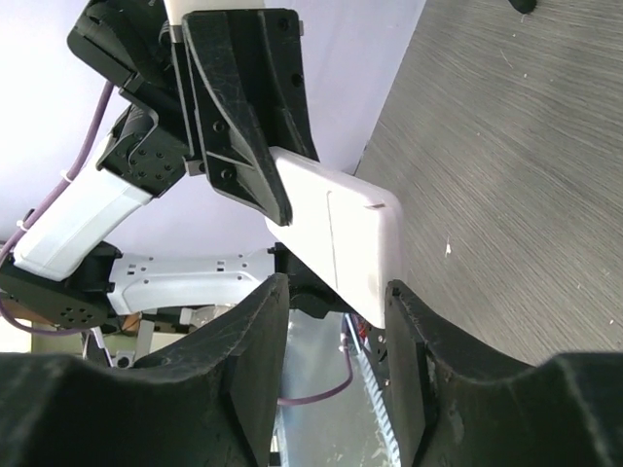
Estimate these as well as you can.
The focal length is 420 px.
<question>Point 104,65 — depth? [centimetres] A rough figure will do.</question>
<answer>Point 104,65 sits about 31 cm away.</answer>
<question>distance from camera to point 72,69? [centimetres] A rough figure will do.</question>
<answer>That's 67 cm.</answer>
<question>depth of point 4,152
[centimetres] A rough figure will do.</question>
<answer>Depth: 72 cm.</answer>
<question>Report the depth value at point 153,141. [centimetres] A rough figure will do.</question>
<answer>I'd say 34 cm.</answer>
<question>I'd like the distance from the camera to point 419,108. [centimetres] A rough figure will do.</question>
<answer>I'd estimate 57 cm.</answer>
